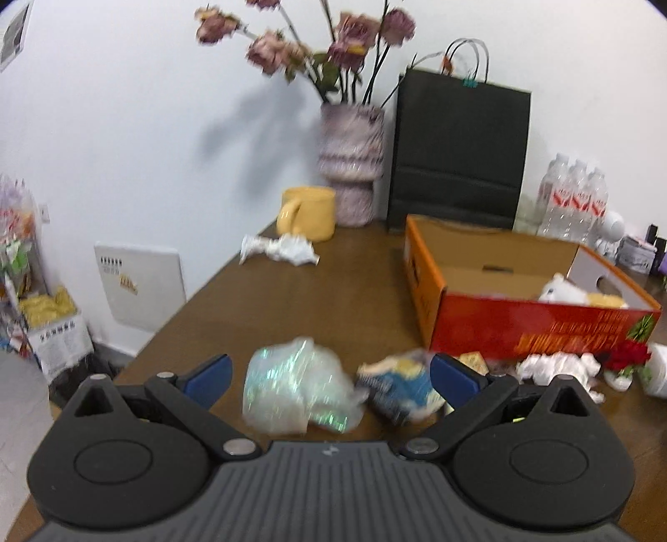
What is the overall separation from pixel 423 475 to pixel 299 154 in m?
0.704

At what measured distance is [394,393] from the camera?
19.7 cm

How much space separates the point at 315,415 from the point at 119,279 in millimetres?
1058

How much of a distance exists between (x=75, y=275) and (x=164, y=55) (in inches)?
37.12

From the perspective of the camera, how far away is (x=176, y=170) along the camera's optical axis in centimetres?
72.5

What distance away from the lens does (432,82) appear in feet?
1.528

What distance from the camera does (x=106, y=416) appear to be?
58 mm

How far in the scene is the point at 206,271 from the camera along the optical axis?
33.35 inches

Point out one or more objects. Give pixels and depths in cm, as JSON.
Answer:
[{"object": "yellow mug", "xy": [309, 213], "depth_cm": 49.9}, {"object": "crumpled shiny plastic wrapper", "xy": [298, 386], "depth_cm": 17.1}, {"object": "blue-yellow packet", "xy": [400, 386], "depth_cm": 20.4}, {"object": "black paper bag", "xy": [459, 154], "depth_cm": 51.1}, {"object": "open orange-red cardboard box", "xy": [538, 329], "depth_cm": 24.1}]

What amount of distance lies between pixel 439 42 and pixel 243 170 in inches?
21.67

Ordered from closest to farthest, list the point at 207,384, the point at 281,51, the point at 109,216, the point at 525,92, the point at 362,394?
the point at 207,384 → the point at 362,394 → the point at 281,51 → the point at 525,92 → the point at 109,216

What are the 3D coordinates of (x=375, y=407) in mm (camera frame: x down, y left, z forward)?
(96, -32, 219)

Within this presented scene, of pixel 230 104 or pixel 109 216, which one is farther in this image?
pixel 109 216

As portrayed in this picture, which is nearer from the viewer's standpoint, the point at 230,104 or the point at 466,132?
the point at 466,132

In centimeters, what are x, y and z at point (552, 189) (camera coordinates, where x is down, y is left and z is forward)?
(-20.3, -49.3, 54.8)

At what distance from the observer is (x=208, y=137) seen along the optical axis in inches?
26.63

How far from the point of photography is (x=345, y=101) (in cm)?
49.5

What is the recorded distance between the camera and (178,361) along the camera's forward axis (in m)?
0.249
